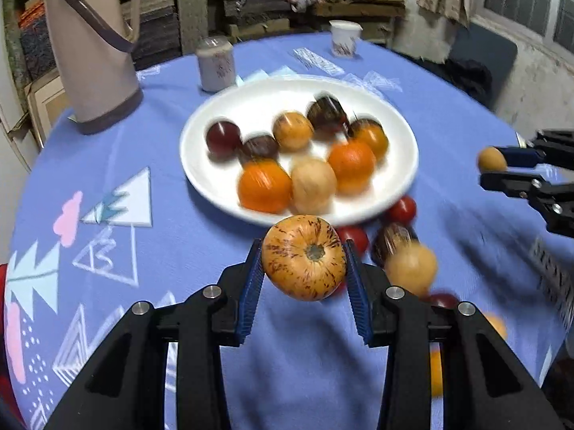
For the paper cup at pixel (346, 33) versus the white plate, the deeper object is the paper cup.
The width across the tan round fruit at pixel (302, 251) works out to 3.5 cm.
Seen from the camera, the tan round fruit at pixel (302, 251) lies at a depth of 9.9 cm.
